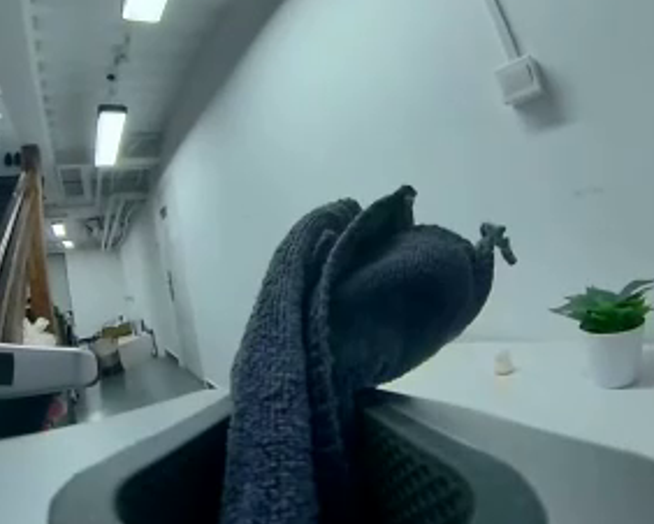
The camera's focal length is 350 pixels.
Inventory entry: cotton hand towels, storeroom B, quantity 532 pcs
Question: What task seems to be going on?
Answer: Picking up or moving a dark cloth.

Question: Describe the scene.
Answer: A dark, textured cloth is bunched up in front of the camera, above a white surface with a small green plant in a white pot. Behind it is a pale wall with a small box and conduit on it. To the left, a corridor-like space with ceiling lights stretches away, with some clutter at the far end.

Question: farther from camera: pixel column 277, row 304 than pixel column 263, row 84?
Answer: No

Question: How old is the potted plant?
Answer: Can't tell from the photo.

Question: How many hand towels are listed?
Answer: 532 pcs

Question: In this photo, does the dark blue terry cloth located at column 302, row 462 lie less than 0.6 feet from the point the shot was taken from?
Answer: Yes

